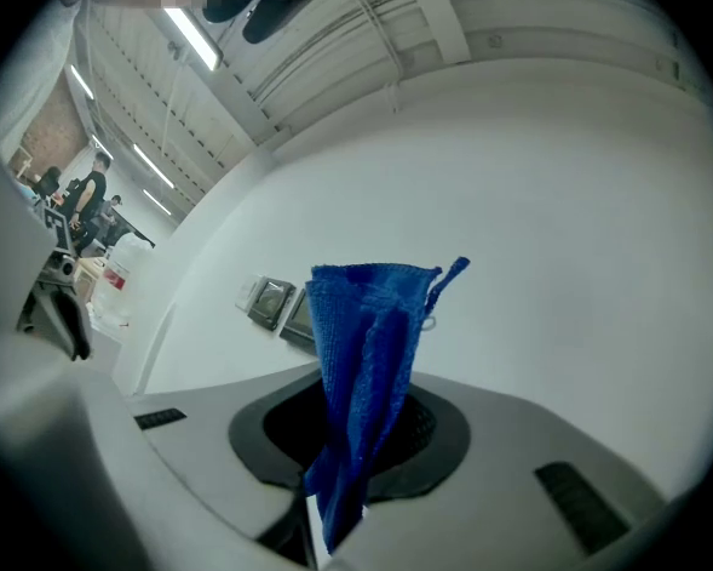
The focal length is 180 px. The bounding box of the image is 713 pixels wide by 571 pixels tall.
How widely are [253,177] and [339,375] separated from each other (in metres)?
1.979

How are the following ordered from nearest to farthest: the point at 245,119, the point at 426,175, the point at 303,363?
1. the point at 303,363
2. the point at 426,175
3. the point at 245,119

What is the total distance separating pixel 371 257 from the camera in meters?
0.251

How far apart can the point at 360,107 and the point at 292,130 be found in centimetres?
120.4

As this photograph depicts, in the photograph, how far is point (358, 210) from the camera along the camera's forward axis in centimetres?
33.6

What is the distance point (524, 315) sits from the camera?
4.73 inches

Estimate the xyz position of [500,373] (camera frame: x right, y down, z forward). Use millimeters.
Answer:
(110, 70, 112)

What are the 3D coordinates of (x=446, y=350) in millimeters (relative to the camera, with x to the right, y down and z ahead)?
(77, 57, 144)

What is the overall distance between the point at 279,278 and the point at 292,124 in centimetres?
217.2

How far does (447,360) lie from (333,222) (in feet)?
1.042

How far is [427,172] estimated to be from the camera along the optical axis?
0.292 metres

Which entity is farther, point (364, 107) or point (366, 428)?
point (364, 107)

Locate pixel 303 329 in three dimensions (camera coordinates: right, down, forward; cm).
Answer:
(-7.0, 5.8, 23.4)

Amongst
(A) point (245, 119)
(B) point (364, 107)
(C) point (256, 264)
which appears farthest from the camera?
(A) point (245, 119)

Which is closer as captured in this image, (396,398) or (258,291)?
(396,398)

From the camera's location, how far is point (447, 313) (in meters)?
0.160

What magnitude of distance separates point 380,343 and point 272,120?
2566 mm

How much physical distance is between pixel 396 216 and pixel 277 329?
0.848 ft

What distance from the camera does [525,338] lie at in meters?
0.112

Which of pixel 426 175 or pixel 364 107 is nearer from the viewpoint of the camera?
pixel 426 175

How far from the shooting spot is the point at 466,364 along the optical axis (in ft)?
0.426

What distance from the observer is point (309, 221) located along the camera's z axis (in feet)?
1.387

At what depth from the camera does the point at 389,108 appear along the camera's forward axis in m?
0.791
